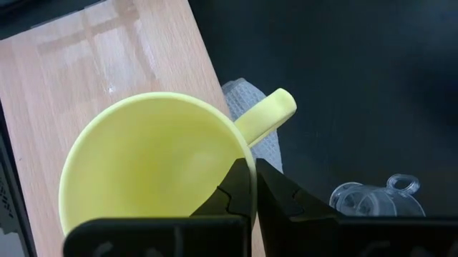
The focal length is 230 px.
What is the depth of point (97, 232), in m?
0.035
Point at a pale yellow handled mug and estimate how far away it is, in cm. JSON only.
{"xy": [156, 150], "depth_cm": 13.4}
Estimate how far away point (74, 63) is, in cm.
21.8
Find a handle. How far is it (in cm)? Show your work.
Location: (273, 111)
Opposite edges: (257, 103), (276, 128)
Apparent span = √((276 − 257)² + (128 − 103)²) = 31 px
Real span ≈ 1.5 cm
Distance = focal length × real span / apparent span = 230 × 1.5 / 31 = 11.1 cm
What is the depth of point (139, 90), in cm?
21.0
